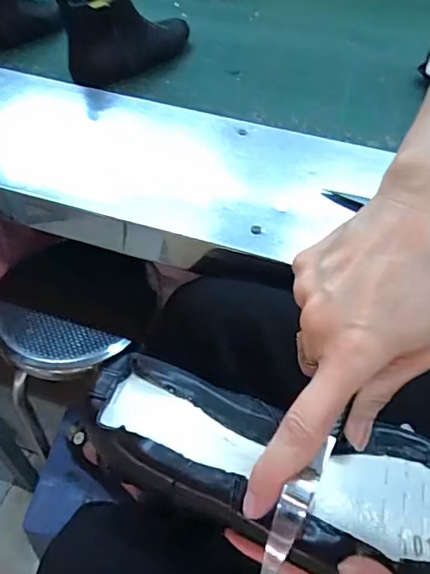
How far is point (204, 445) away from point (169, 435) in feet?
0.064

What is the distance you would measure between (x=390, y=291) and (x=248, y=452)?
115 mm

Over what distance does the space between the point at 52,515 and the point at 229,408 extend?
72.0 centimetres

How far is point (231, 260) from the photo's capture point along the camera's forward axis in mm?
535

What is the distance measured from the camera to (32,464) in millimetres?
1099

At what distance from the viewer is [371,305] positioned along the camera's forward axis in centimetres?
21.4

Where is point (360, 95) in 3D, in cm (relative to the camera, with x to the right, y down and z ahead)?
(25.6, -33.6, 84.2)

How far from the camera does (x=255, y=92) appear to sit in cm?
85.6

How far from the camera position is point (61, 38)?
2.699 ft

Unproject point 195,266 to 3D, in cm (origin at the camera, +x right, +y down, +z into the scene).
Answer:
(-2.1, -2.3, 55.7)

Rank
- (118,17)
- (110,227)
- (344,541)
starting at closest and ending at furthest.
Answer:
(344,541), (110,227), (118,17)

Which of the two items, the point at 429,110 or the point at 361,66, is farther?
the point at 361,66

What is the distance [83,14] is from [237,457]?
775mm

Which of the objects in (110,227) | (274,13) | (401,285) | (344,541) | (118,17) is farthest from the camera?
(274,13)

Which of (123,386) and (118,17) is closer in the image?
(123,386)

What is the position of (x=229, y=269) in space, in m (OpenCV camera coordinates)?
(0.016, -0.020, 0.548)

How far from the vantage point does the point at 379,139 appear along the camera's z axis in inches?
26.67

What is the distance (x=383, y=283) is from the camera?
0.704ft

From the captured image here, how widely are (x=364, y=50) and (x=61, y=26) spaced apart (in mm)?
522

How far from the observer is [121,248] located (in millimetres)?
570

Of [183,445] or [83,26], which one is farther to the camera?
[83,26]

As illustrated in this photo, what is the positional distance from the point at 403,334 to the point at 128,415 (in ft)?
0.497

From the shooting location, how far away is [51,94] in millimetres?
697
